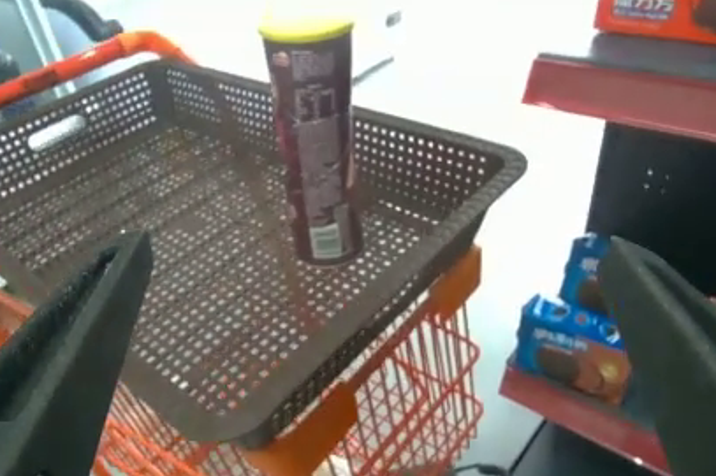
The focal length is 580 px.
The breadth of the can at (306, 44) is about 5.5 cm.
The camera's distance to the can at (306, 44) comes out to 37.6 cm.
